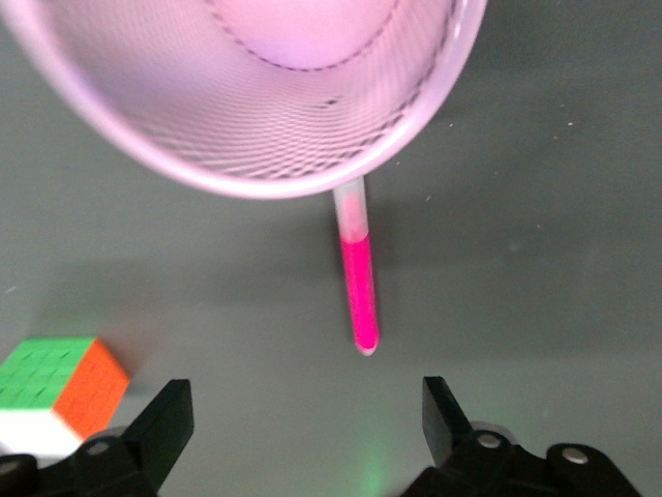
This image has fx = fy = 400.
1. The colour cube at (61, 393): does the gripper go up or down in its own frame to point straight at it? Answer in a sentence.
In the gripper's frame, the vertical direction toward the colour cube at (61, 393) is down.
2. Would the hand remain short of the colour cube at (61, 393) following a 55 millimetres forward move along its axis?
yes
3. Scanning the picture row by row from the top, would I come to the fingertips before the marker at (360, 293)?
No.
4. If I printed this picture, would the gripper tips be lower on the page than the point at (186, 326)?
Yes.
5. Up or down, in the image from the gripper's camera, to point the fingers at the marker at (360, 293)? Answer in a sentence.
For the jaws to point directly at the marker at (360, 293), the camera frame direction is up.
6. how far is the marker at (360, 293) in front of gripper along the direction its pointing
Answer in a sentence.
Projected onto the approach axis, the distance from the fingertips to the marker at (360, 293) comes to 80 millimetres.
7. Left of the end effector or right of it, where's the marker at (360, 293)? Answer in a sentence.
To reach the marker at (360, 293), the hand has to go right.
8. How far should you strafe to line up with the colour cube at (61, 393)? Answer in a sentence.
The side offset from the fingertips to the colour cube at (61, 393) works out to 171 millimetres to the left.
